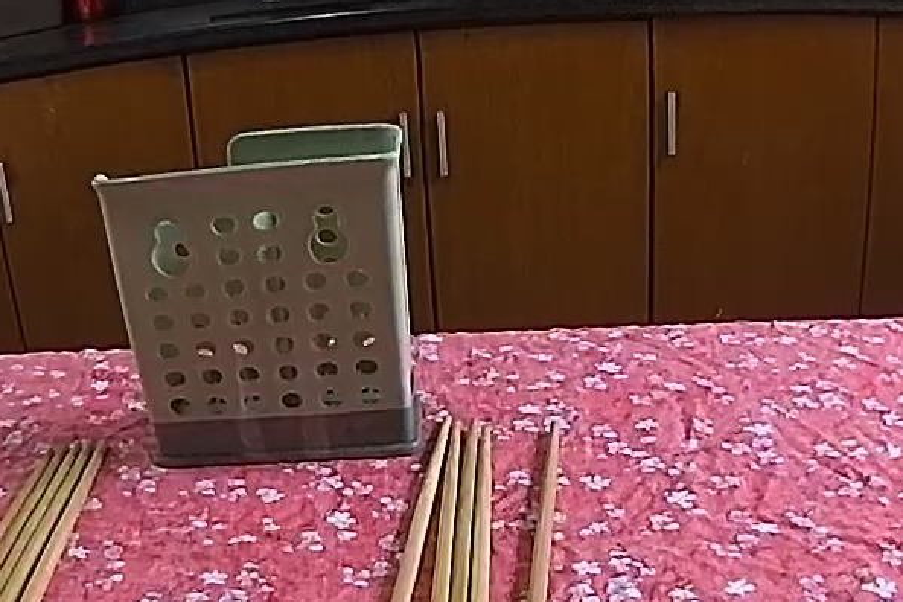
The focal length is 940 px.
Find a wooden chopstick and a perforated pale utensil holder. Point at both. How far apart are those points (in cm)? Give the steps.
Wooden chopstick: pixel (428, 494), depth ≈ 40.1 cm
Perforated pale utensil holder: pixel (259, 275), depth ≈ 40.1 cm
Offset across the image ≈ 12.0 cm
Depth offset = 40.1 - 40.1 = 0.0 cm
Straight-line distance = √(offset across the image² + depth offset²) = √(12.0² + 0.0²) = 12.0 cm
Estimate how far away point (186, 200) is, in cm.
38.2
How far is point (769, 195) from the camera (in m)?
1.598
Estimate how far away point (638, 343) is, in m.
0.546
